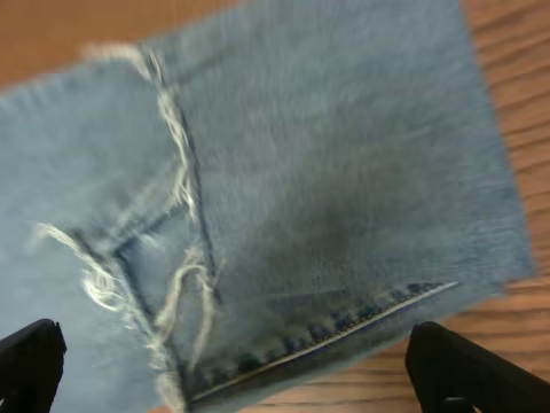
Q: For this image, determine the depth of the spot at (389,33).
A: The estimated depth of the spot at (389,33) from the camera is 17.9 centimetres.
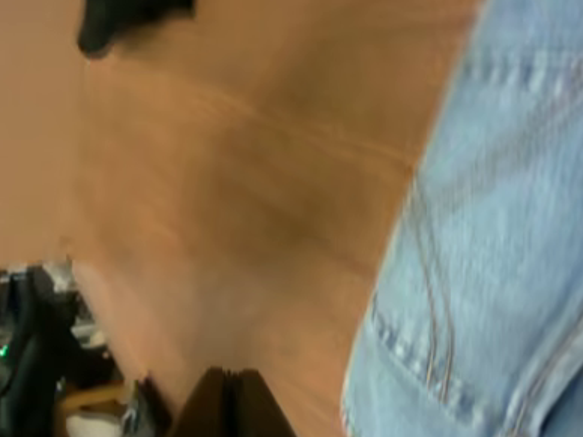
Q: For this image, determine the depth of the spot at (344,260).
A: The estimated depth of the spot at (344,260) from the camera is 31.8 centimetres.
